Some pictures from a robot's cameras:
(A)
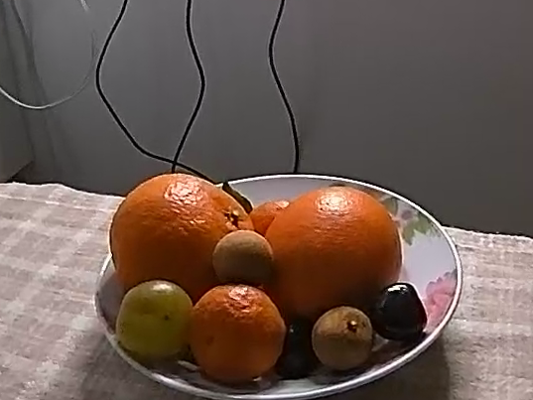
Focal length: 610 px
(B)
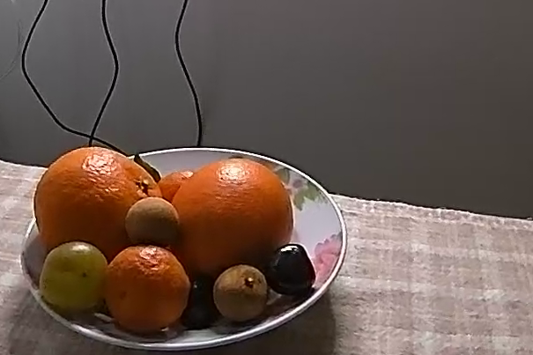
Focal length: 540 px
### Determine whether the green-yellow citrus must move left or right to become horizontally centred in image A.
right

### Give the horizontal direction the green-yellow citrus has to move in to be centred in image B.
right

